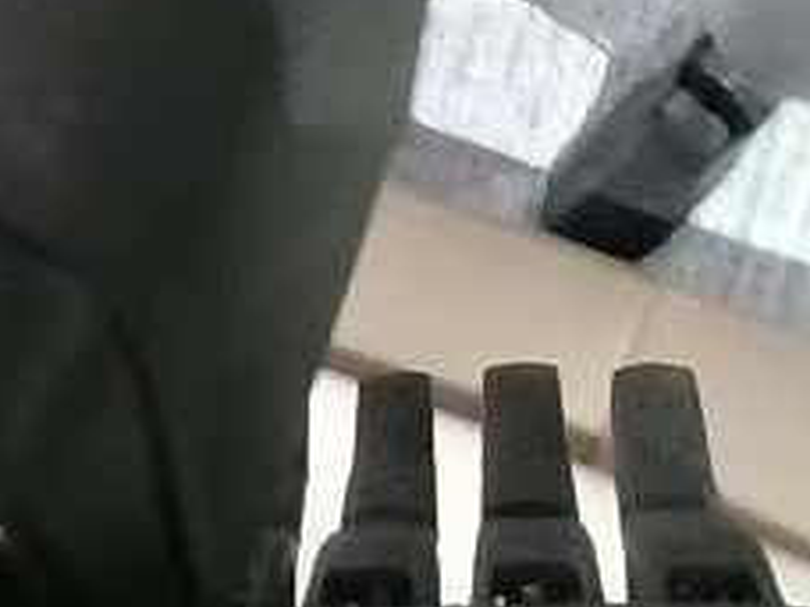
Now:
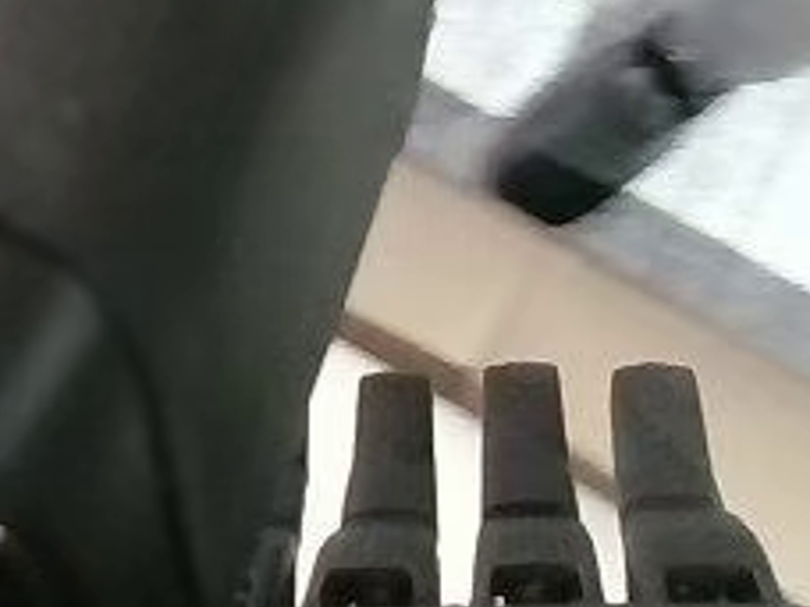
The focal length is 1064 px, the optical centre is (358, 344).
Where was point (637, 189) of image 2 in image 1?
[700, 219]
